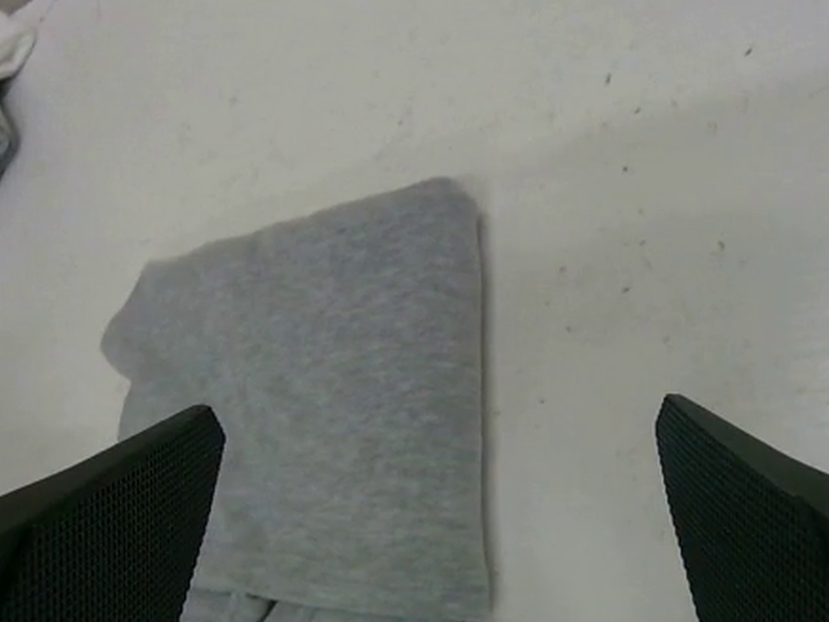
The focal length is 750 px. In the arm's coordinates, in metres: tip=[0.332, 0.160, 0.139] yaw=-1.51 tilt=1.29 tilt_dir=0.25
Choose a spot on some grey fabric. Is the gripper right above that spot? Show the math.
Grey fabric: at (326, 331)
Going straight down, the gripper lands at: (652, 485)
Error right in the picture ≈ -0.125 m
Error up in the picture ≈ 0.073 m
Picture right, in the arm's axes = (cos(yaw), sin(yaw)) = (cos(-1.51), sin(-1.51)) = (0.061, -0.998)
Picture up, in the arm's axes = (-sin(yaw), cos(yaw)) = (0.998, 0.061)
Move = error right × picture right + error up × picture up = -0.125 × (0.061, -0.998) + 0.073 × (0.998, 0.061) = (0.065, 0.129) m
New position = tip + move = (0.332, 0.160) + (0.065, 0.129) = (0.397, 0.289) m
Distance to move = √(0.065² + 0.129²) = 0.144 m
Lined up (within 0.02 m)? 0.144 ≥ 0.02, so no
